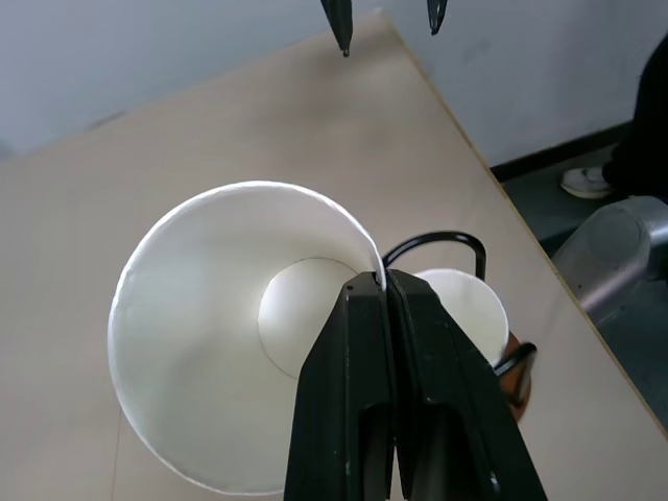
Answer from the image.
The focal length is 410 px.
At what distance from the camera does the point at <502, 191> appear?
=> About 0.375 m
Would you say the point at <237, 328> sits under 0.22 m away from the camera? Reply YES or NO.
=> YES
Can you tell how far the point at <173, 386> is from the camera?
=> About 0.111 m
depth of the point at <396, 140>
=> About 0.438 m
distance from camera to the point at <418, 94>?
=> About 0.463 m
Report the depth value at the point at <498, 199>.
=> About 0.370 m
